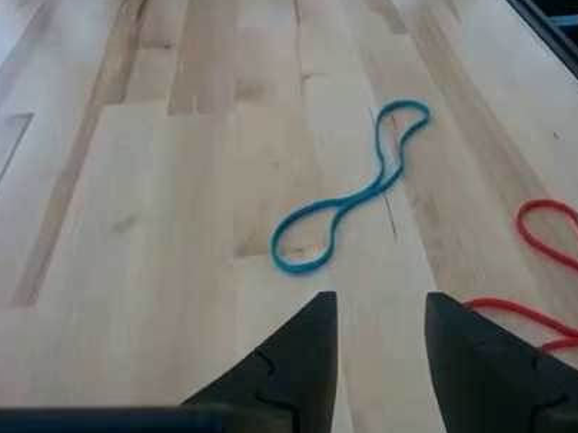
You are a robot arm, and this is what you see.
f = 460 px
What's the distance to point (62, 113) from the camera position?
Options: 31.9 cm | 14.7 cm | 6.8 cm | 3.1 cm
31.9 cm
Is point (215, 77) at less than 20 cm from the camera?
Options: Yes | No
No
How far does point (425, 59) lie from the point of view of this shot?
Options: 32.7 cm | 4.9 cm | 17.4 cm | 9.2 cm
32.7 cm
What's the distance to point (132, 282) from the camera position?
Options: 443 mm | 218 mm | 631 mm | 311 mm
218 mm
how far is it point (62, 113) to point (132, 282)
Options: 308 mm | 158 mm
158 mm
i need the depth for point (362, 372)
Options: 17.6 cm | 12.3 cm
17.6 cm
